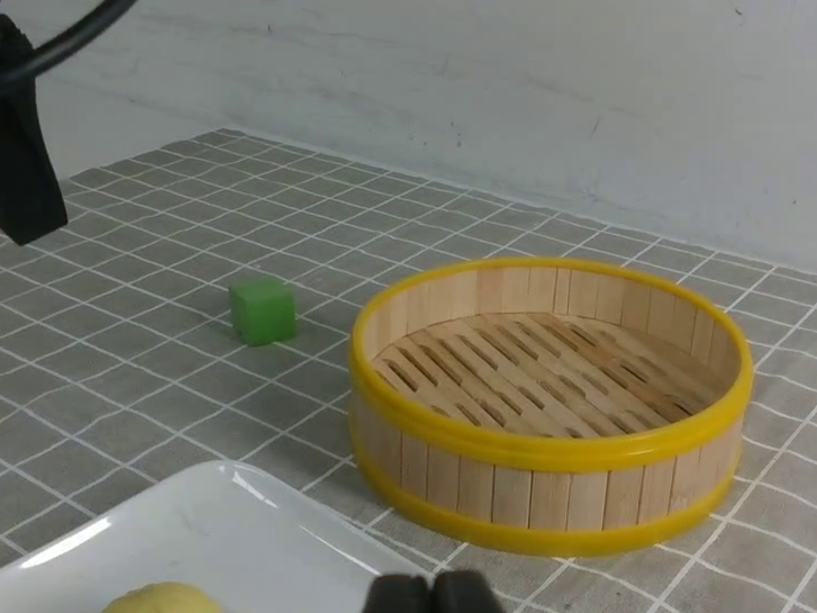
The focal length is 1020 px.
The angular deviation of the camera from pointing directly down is 64 deg.
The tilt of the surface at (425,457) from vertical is 1 deg.
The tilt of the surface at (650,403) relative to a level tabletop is 1 deg.
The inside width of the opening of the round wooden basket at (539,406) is 0.21 meters.
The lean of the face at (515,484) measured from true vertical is 4 deg.
